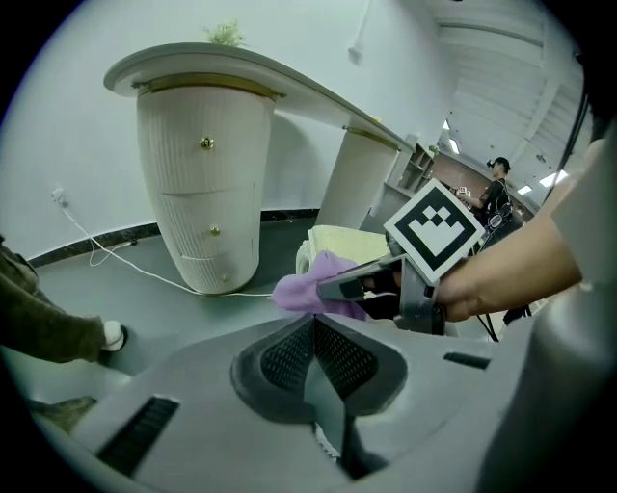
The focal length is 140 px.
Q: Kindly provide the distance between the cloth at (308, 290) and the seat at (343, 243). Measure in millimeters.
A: 184 mm
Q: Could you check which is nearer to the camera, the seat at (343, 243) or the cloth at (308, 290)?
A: the cloth
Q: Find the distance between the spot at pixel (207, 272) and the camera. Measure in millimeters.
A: 440 mm
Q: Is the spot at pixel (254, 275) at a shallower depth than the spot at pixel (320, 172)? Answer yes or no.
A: yes
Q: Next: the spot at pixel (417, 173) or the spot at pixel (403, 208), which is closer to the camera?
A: the spot at pixel (403, 208)
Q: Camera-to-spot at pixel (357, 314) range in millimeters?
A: 187 mm
